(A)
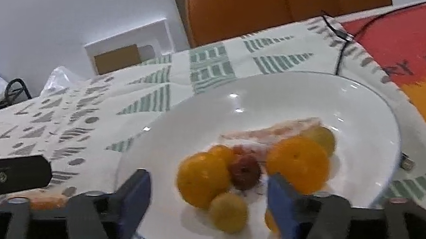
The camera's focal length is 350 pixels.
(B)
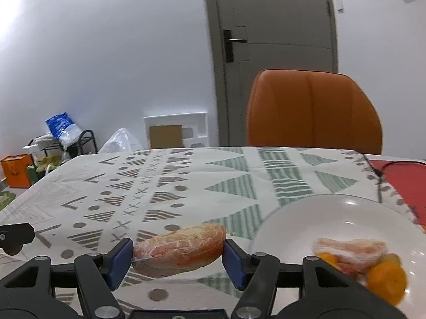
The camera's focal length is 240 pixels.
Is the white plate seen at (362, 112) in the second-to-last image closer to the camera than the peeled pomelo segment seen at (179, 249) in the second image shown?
nope
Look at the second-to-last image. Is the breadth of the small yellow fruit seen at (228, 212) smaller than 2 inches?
yep
